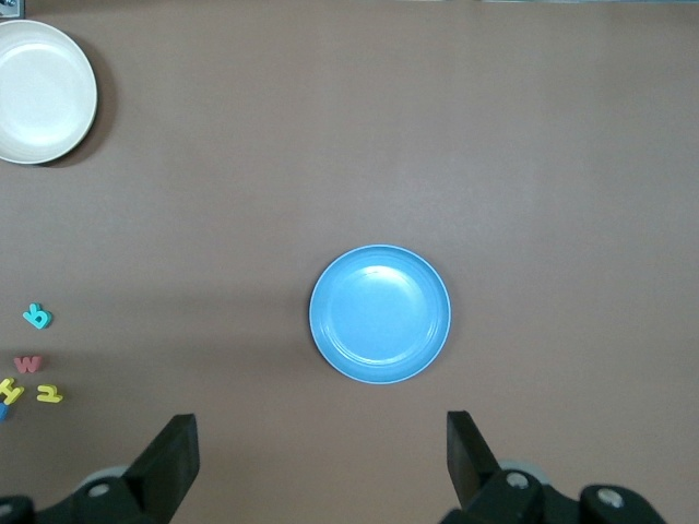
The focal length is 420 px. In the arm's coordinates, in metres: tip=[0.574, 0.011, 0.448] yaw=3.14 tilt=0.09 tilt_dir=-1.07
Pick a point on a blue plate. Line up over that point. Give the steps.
Blue plate: at (379, 314)
Going straight down, the gripper lands at: (355, 294)
Gap right in the image ≈ 0.035 m
Gap up in the image ≈ -0.030 m
Image right, in the arm's axes = (cos(yaw), sin(yaw)) = (cos(3.14), sin(3.14)) = (-1.000, 0.002)
Image up, in the arm's axes = (-sin(yaw), cos(yaw)) = (-0.002, -1.000)
Move = gap right × image right + gap up × image up = 0.035 × (-1.000, 0.002) + (-0.030) × (-0.002, -1.000) = (-0.035, 0.030) m
Target = tip + move = (0.574, 0.011) + (-0.035, 0.030) = (0.539, 0.041) m
Length of the move = √((-0.035)² + 0.030²) = 0.046 m
Lined up already (within 0.02 m)? 0.046 ≥ 0.02, so no
